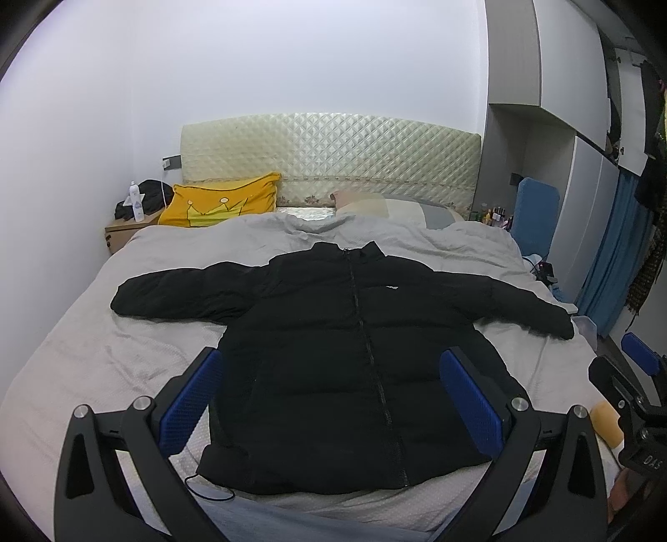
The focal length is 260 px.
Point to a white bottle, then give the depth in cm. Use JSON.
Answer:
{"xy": [136, 202], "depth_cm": 104.5}

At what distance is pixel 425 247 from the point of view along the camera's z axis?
0.899 m

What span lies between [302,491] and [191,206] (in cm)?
124.0

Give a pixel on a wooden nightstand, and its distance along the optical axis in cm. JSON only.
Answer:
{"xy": [121, 234], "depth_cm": 108.0}

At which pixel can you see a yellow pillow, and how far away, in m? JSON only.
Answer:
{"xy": [221, 204], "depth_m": 1.139}

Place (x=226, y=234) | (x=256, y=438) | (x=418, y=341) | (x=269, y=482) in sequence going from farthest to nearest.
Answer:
(x=226, y=234) > (x=418, y=341) > (x=256, y=438) > (x=269, y=482)

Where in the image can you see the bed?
(84, 355)

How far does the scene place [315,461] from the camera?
26.6cm

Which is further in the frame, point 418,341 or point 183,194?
point 183,194

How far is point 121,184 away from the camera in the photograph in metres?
1.176

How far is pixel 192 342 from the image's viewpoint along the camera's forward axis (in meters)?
0.507

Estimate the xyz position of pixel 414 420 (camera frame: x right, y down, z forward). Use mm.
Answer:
(123, 213, 319)

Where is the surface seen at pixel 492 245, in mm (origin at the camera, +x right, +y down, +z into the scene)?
(698, -126, 952)

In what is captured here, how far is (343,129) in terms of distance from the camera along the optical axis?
1.181 metres

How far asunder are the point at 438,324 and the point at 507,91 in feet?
4.348

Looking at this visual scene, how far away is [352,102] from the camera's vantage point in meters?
1.157

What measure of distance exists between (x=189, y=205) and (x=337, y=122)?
861 millimetres

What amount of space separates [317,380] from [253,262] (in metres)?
0.480

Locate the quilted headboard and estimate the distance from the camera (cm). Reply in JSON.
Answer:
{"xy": [329, 154], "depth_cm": 124.6}

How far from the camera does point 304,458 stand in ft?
0.887

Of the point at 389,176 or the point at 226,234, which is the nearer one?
the point at 226,234

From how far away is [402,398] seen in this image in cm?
35.8
